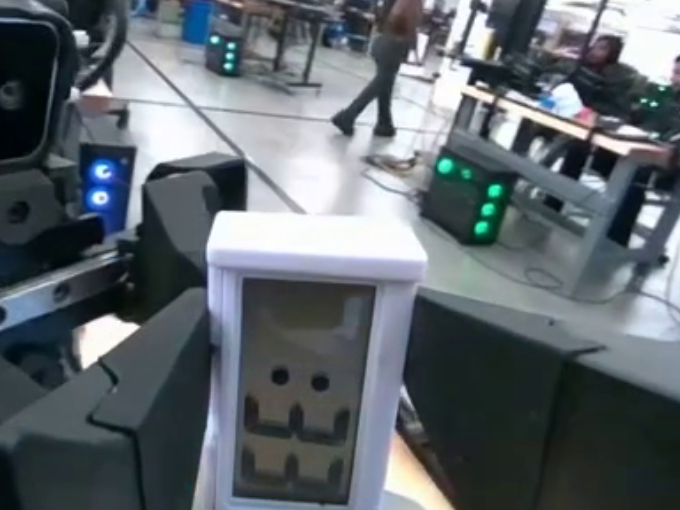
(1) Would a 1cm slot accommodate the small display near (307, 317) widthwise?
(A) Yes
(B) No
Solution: B
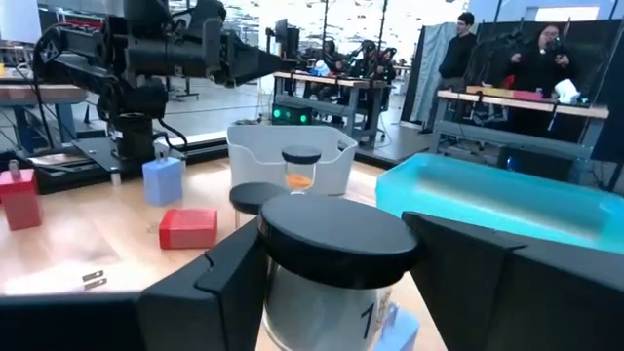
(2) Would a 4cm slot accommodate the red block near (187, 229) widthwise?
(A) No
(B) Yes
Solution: A
